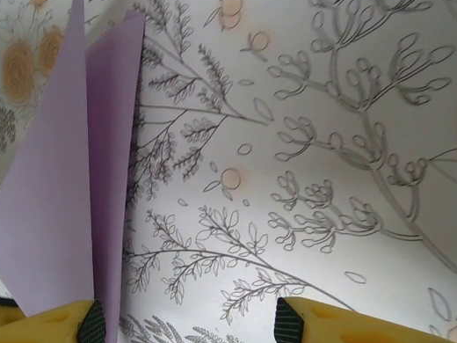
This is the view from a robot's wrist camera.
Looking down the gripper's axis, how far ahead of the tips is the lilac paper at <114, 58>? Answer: Around 0.111 metres.
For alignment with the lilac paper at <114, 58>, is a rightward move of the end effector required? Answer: Nope.
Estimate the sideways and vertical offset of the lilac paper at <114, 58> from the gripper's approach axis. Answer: Left 0.036 metres, up 0.056 metres.
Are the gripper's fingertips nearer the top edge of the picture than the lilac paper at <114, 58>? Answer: Nope.
